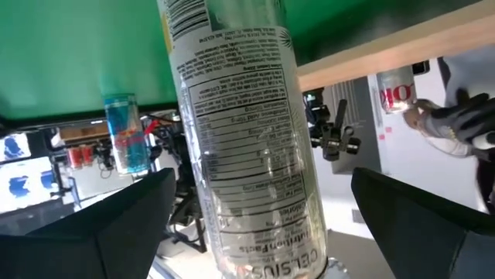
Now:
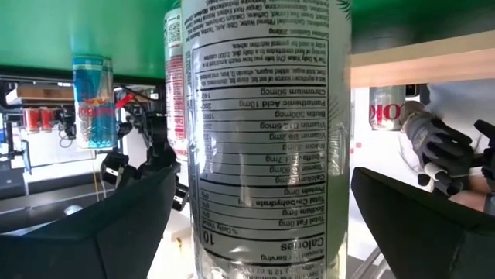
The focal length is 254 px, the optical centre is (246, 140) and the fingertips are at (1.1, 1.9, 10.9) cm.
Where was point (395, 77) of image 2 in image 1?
[397, 60]
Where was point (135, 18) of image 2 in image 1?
[149, 60]
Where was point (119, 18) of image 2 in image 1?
[136, 63]
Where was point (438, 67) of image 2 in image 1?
[418, 48]
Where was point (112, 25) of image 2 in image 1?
[132, 69]
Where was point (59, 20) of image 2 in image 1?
[87, 70]
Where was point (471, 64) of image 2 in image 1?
[446, 41]
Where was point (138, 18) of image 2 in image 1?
[151, 59]
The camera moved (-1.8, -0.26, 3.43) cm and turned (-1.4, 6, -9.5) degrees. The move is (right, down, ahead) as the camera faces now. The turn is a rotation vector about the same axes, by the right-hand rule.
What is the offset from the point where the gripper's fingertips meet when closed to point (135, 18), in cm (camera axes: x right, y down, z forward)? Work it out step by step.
Match in image 1: (149, 60)
Lens distortion: small
Corrected for the turn = (149, 60) rotated by (1.4, -6, 9.5) degrees = (132, 31)
Shift in y = 31 - 18 = 13 px
Pixels from centre = 31 - 140 = -109 px
Depth = (focal length * move down - pixels from centre * move ahead) / shift = (254 * (-0.26) - (-109) * 3.43) / 13 = (-66.04 - (-373.87)) / 13 = 307.83 / 13 = 23.7 cm
Right of the camera ~ -10.5 cm
Down from the camera ~ -11.5 cm
From the fingertips = (right, down, depth) - fingertips = (-10.5, -11.5, 23.7) - (1.1, 1.9, 10.9) = (-11.6, -13.4, 12.8) cm
Between the fingers? no
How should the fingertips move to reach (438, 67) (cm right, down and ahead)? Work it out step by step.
Match in image 1: (418, 48)
Lens distortion: small
Corrected for the turn = (418, 48) rotated by (1.4, -6, 9.5) degrees = (395, 73)
Shift in x = 395 - 438 = -43 px
Pixels from centre = 395 - 246 = 149 px
Depth = (focal length * move right - pixels from centre * move ahead) / shift = (254 * (-1.8) - 149 * 3.43) / (-43) = (-457.2 - 511.07) / (-43) = -968.27 / (-43) = 22.5 cm
Right of the camera ~ 17.2 cm
Down from the camera ~ -6.6 cm
From the fingertips = (right, down, depth) - fingertips = (17.2, -6.6, 22.5) - (1.1, 1.9, 10.9) = (16.1, -8.5, 11.6) cm
Between the fingers? no
